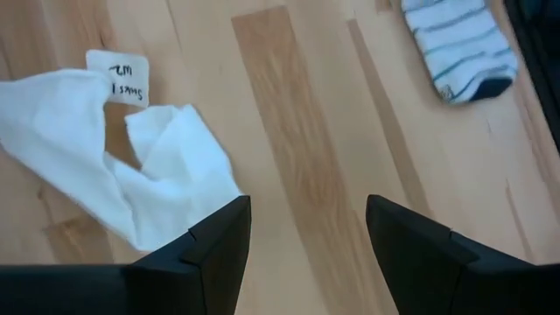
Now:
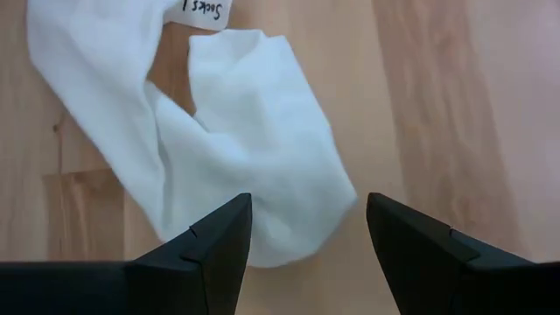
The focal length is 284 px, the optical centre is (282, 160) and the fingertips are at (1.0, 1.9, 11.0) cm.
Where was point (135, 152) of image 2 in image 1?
[106, 203]
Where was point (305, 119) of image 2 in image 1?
[212, 161]
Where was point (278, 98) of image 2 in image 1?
[194, 150]
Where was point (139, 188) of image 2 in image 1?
[116, 223]
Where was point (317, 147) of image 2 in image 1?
[223, 178]
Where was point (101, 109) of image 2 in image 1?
[74, 180]
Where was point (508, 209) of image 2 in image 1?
[341, 188]
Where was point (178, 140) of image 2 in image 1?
[135, 189]
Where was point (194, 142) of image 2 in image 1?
[146, 189]
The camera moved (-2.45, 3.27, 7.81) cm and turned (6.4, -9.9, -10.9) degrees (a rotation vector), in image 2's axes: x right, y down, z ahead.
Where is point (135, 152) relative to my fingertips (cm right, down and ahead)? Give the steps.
Same point in image 1: (106, 203)
Lens distortion: small
Corrected for the turn = (106, 203) rotated by (-6.4, 9.9, 10.9) degrees = (158, 203)
Shift in y = 203 - 152 = 51 px
Pixels from centre = 203 - 160 = 43 px
Depth = (focal length * move down - pixels from centre * move ahead) / shift = (284 * 3.27 - 43 * 7.81) / 51 = (928.68 - 335.83) / 51 = 592.85 / 51 = 11.6 cm
Right of the camera = (x - centre x) * depth / focal length = (135 - 282) * 11.6 / 284 = -6.0 cm
Down from the camera = (y - centre y) * depth / focal length = (152 - 160) * 11.6 / 284 = -0.3 cm
Offset = (right, down, depth) - fingertips = (-6.0, -0.3, 11.6) - (1.0, 1.9, 11.0) = (-7.0, -2.2, 0.6) cm
Would the fingertips close on that exact spot? no
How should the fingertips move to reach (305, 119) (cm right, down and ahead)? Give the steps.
Same point in image 1: (212, 161)
Lens distortion: small
Corrected for the turn = (212, 161) rotated by (-6.4, 9.9, 10.9) degrees = (260, 184)
Shift in y = 184 - 119 = 65 px
Pixels from centre = 184 - 160 = 24 px
Depth = (focal length * move down - pixels from centre * move ahead) / shift = (284 * 3.27 - 24 * 7.81) / 65 = (928.68 - 187.44) / 65 = 741.24 / 65 = 11.4 cm
Right of the camera = (x - centre x) * depth / focal length = (305 - 282) * 11.4 / 284 = 0.9 cm
Down from the camera = (y - centre y) * depth / focal length = (119 - 160) * 11.4 / 284 = -1.6 cm
Offset = (right, down, depth) - fingertips = (0.9, -1.6, 11.4) - (1.0, 1.9, 11.0) = (-0.1, -3.5, 0.4) cm
Would the fingertips close on that exact spot? no
